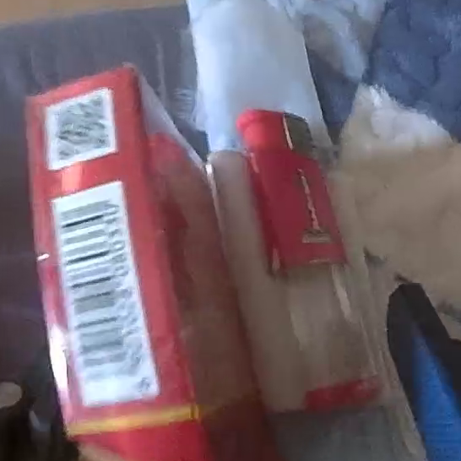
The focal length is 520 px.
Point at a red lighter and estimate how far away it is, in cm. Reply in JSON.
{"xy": [298, 199], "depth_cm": 12.3}
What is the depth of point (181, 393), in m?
0.070
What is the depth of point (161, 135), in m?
0.096
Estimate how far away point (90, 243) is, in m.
0.080
